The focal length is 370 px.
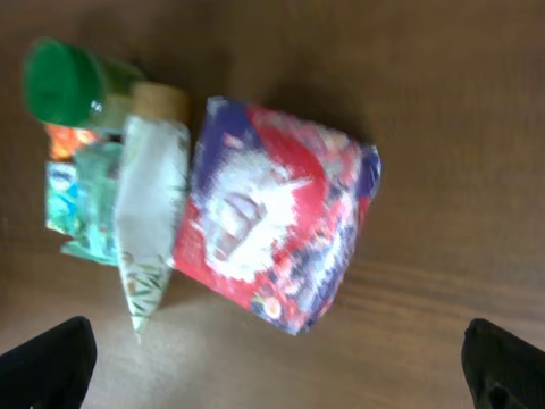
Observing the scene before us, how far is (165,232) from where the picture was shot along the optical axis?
32.0cm

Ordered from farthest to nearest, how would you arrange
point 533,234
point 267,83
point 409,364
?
point 267,83
point 409,364
point 533,234

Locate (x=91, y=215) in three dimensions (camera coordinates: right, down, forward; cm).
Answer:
(-16.7, 1.0, 34.1)

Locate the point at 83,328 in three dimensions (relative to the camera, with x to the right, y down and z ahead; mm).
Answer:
(-47, 31, 91)

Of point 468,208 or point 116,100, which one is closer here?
point 468,208

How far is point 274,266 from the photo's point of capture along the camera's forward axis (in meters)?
0.237

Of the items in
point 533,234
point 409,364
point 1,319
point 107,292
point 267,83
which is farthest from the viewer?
point 1,319

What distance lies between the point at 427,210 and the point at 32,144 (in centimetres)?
46.3

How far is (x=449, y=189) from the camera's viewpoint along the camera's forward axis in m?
0.237

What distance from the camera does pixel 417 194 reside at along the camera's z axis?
0.247 m

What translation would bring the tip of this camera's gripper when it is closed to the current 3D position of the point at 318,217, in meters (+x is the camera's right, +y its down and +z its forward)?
(0.027, -0.027, 0.126)

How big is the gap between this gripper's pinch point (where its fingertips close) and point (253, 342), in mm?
238

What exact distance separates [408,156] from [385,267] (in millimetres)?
79

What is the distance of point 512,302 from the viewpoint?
0.733 feet

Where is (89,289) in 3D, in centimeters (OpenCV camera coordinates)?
(-20.9, 9.6, 41.9)

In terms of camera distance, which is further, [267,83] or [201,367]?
[201,367]

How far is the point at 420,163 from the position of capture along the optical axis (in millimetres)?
245

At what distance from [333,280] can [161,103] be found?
0.194 meters

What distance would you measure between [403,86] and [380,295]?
0.146 metres

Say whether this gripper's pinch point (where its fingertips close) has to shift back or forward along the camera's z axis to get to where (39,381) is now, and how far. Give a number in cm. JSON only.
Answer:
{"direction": "back", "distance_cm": 1.9}

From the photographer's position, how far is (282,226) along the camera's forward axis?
9.10 inches

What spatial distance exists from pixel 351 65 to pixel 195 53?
0.146m

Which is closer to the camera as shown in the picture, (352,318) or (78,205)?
(352,318)

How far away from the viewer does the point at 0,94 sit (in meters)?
0.489

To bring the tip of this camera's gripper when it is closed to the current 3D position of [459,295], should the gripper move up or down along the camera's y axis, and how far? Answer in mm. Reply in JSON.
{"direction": "down", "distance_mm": 25}

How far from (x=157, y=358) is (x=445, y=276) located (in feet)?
0.943

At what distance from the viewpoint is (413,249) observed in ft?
0.818
